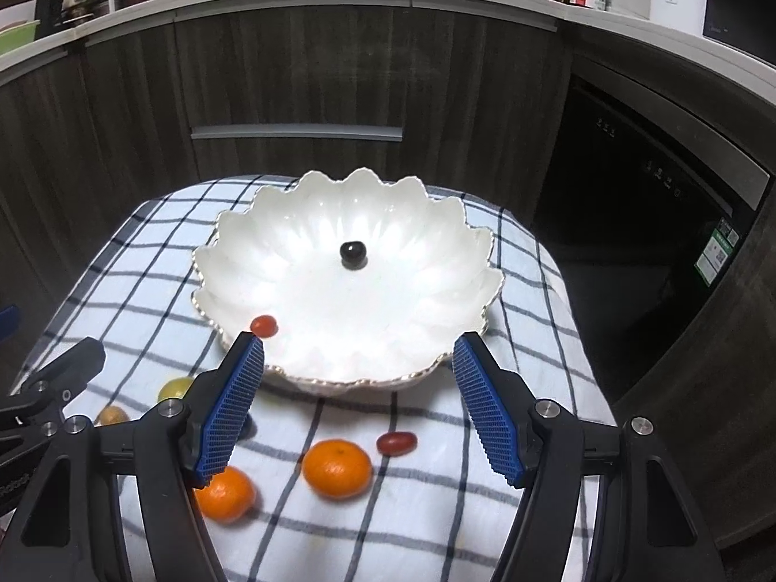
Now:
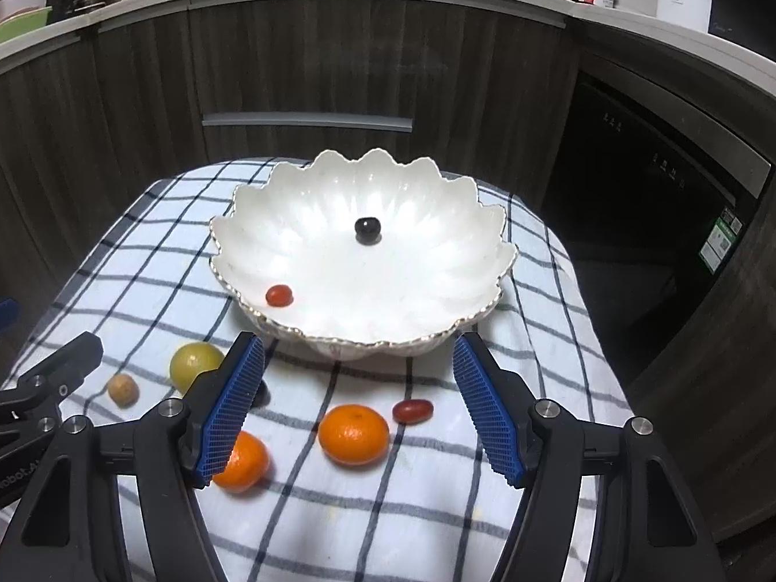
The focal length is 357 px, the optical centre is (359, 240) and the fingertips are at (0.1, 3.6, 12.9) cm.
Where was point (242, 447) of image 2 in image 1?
[228, 483]
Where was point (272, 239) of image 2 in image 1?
[257, 265]
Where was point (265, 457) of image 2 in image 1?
[252, 490]
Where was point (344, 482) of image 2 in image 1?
[329, 513]
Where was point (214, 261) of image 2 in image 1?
[197, 295]
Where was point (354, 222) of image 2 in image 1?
[339, 246]
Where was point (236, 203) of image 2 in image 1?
[219, 230]
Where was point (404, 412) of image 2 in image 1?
[387, 444]
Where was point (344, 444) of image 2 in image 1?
[327, 479]
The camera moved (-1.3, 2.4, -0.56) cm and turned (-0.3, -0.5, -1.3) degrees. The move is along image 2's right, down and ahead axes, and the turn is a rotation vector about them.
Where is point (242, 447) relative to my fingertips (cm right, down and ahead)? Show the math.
Match in image 1: (228, 483)
Lens distortion: too large to triangulate
Depth by eye ≈ 18.2 cm
Right of the camera ≈ -7.1 cm
Down from the camera ≈ 12.6 cm
From the fingertips = (right, down, depth) − fingertips = (-7.1, 12.6, 18.2) − (0.1, 3.6, 12.9) = (-7.2, 9.0, 5.3) cm
Would the fingertips close on that exact spot? no
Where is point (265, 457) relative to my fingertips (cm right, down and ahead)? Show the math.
Match in image 1: (252, 490)
Lens distortion: too large to triangulate
Depth by eye ≈ 18.7 cm
Right of the camera ≈ -5.8 cm
Down from the camera ≈ 13.6 cm
From the fingertips = (right, down, depth) − fingertips = (-5.8, 13.6, 18.7) − (0.1, 3.6, 12.9) = (-5.9, 10.0, 5.8) cm
Would the fingertips close on that exact spot? no
